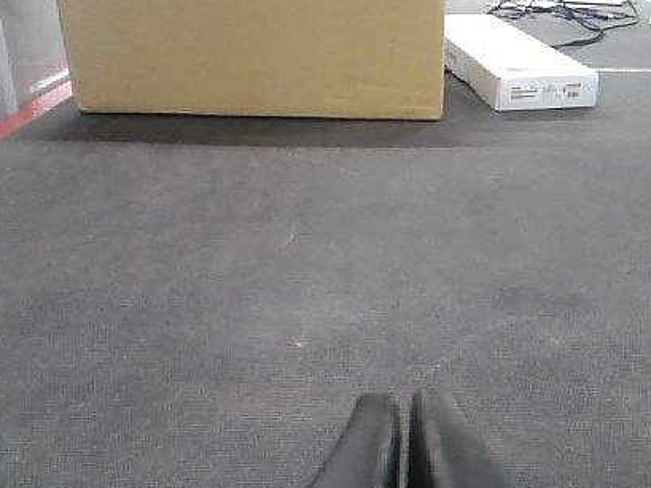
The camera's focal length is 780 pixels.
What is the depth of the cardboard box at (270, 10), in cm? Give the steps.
Actual span ≈ 44.4 cm
Endpoints: (61, 10), (443, 10)
Span in the image = 443 - 61 = 382 px
Depth = focal length · actual span / span in the image = 780 · 44.4 / 382 = 90.7 cm
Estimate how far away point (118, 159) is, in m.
0.82
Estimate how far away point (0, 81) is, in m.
1.04
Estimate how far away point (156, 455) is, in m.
0.38
